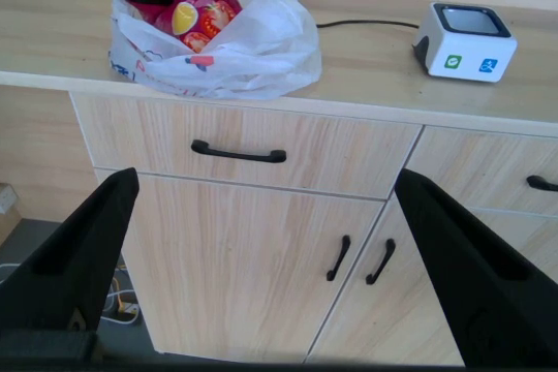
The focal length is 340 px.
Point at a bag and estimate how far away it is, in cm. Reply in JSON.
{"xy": [257, 62], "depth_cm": 36.2}
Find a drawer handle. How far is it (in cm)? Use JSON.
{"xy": [276, 158], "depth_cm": 45.8}
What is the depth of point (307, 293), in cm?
71.0
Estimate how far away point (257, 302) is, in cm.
75.5
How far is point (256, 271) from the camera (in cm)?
67.0
